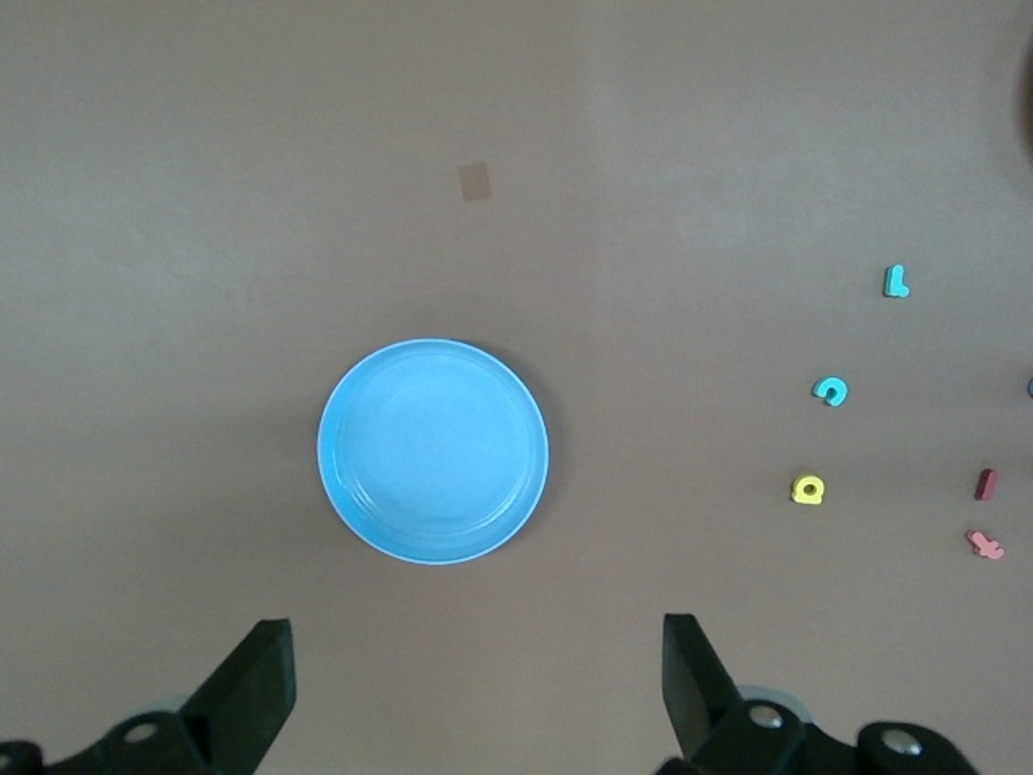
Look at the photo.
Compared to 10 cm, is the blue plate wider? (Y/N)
Y
